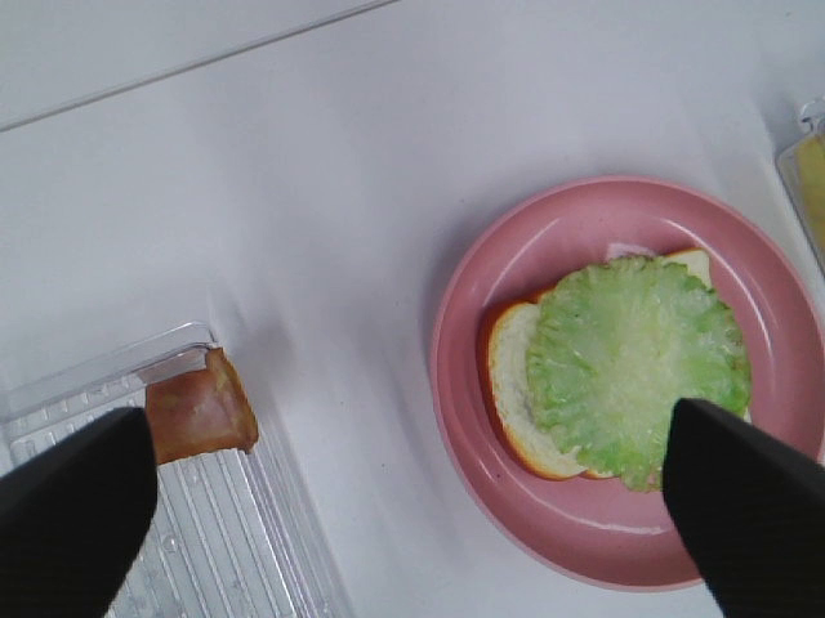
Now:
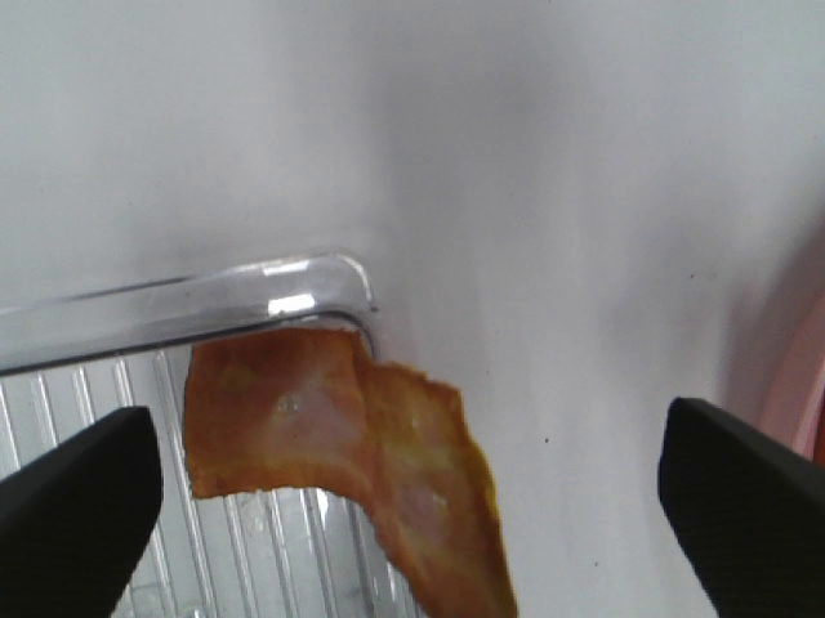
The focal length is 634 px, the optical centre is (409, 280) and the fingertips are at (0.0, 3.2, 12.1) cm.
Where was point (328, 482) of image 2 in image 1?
[224, 445]
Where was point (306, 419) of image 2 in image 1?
[209, 415]
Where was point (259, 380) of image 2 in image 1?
[181, 400]
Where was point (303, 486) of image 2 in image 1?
[212, 450]
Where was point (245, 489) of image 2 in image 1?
[182, 457]
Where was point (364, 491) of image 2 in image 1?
[242, 442]
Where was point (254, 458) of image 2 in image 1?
[185, 441]
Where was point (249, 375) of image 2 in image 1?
[175, 398]
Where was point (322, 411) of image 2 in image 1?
[216, 410]
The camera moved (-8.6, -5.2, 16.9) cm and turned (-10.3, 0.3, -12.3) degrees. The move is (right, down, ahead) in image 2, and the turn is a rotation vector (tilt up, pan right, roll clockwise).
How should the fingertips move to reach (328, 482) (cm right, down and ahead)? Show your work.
In image 1: (224, 445)
Lens distortion: small
Corrected for the turn = (224, 445) rotated by (10.3, -0.3, 12.3) degrees = (207, 286)
Shift in y = 286 - 482 = -196 px
Pixels from centre = 286 - 280 = 6 px
Depth = (focal length * move down - pixels from centre * move ahead) / shift = (634 * (-5.2) - 6 * 16.9) / (-196) = (-3296.8 - 101.4) / (-196) = -3398.2 / (-196) = 17.3 cm
Right of the camera = (x - centre x) * depth / focal length = (328 - 409) * 17.3 / 634 = -2.2 cm
Down from the camera = (y - centre y) * depth / focal length = (482 - 280) * 17.3 / 634 = 5.5 cm
From the fingertips = (right, down, depth) - fingertips = (-2.2, 5.5, 17.3) - (0.0, 3.2, 12.1) = (-2.2, 2.3, 5.2) cm
Between the fingers? no
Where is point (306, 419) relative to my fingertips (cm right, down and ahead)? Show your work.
In image 1: (209, 415)
Lens distortion: small
Corrected for the turn = (209, 415) rotated by (10.3, -0.3, 12.3) degrees = (197, 255)
Shift in y = 255 - 419 = -164 px
Pixels from centre = 255 - 280 = -25 px
Depth = (focal length * move down - pixels from centre * move ahead) / shift = (634 * (-5.2) - (-25) * 16.9) / (-164) = (-3296.8 - (-422.5)) / (-164) = -2874.3 / (-164) = 17.5 cm
Right of the camera = (x - centre x) * depth / focal length = (306 - 409) * 17.5 / 634 = -2.8 cm
Down from the camera = (y - centre y) * depth / focal length = (419 - 280) * 17.5 / 634 = 3.8 cm
From the fingertips = (right, down, depth) - fingertips = (-2.8, 3.8, 17.5) - (0.0, 3.2, 12.1) = (-2.8, 0.6, 5.4) cm
Between the fingers? no
